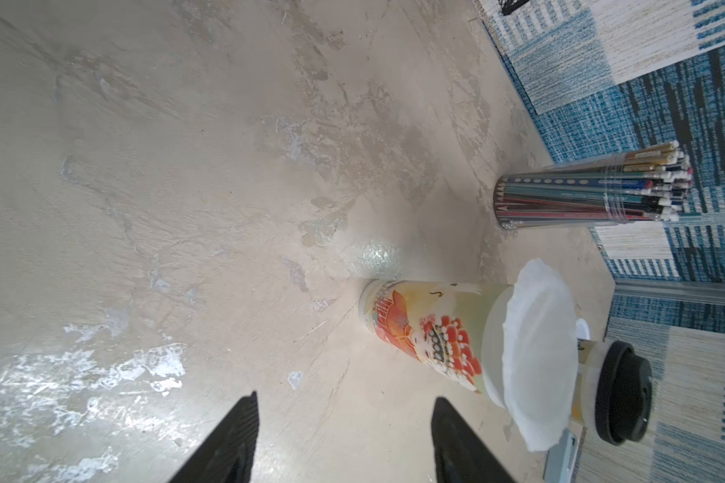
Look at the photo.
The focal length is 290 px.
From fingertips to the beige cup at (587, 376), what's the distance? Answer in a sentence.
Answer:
The separation between the fingertips and the beige cup at (587, 376) measures 0.28 metres.
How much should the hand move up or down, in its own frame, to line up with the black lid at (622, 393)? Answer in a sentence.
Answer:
The TCP, moving up or down in the gripper frame to center on the black lid at (622, 393), needs to go 0.13 metres down.
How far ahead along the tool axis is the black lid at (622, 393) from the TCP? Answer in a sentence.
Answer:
The axial distance from the jaws to the black lid at (622, 393) is 0.11 metres.
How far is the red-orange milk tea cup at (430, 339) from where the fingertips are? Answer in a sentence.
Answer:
The straight-line distance between the gripper tips and the red-orange milk tea cup at (430, 339) is 0.14 metres.
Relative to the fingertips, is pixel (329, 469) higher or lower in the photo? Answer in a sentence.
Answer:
In the photo, pixel (329, 469) appears lower than the fingertips.
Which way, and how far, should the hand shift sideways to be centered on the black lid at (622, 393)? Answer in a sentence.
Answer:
Relative to the jaws, the side-to-side position of the black lid at (622, 393) is 0.24 metres to the right.
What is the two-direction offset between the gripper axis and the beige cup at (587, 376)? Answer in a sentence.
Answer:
In the tool frame, pointing the fingers straight at the beige cup at (587, 376) calls for a shift of 0.22 metres to the right and 0.13 metres down.
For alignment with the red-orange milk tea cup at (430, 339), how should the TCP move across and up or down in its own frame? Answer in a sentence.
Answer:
The sideways and vertical offset from the gripper's axis to the red-orange milk tea cup at (430, 339) is 0.06 metres to the right and 0.07 metres down.
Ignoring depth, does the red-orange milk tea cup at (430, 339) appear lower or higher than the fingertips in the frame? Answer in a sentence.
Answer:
In the frame, the red-orange milk tea cup at (430, 339) appears higher than the fingertips.
